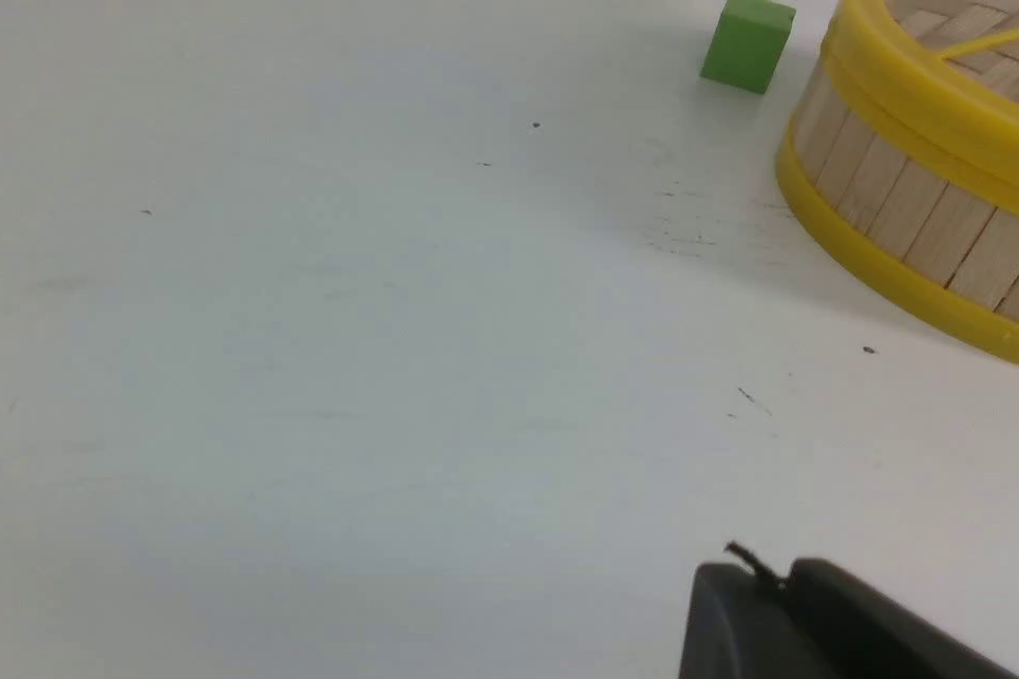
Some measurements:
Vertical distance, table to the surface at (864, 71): 0.068 m
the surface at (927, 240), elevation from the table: 0.028 m
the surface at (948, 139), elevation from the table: 0.064 m
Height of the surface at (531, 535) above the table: 0.000 m
